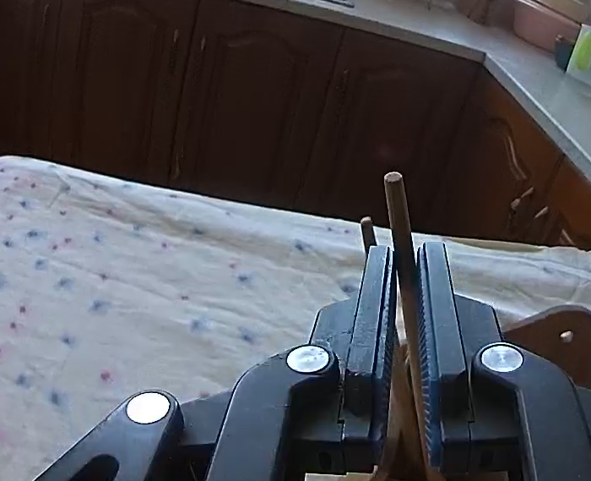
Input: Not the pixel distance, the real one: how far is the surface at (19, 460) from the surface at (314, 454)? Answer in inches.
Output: 11.2 inches
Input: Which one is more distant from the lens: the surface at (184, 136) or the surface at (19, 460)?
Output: the surface at (184, 136)
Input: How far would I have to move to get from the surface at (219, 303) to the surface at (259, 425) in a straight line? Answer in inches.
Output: 14.0 inches
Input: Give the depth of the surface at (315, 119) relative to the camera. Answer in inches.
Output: 50.7 inches
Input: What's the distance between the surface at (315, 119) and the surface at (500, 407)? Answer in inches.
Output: 49.3 inches
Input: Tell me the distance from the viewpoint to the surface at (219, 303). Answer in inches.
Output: 16.8 inches
